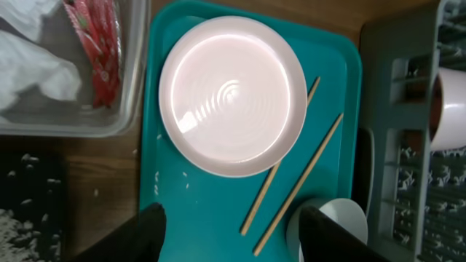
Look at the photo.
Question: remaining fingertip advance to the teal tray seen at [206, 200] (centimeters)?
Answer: 15.3 centimeters

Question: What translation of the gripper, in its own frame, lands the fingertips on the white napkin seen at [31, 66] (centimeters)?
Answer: left: 15.8 centimeters / up: 3.7 centimeters / forward: 11.7 centimeters

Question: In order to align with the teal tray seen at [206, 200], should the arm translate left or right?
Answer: left

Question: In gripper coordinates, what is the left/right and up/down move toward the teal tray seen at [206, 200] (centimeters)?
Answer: left: 3.3 centimeters / down: 13.1 centimeters

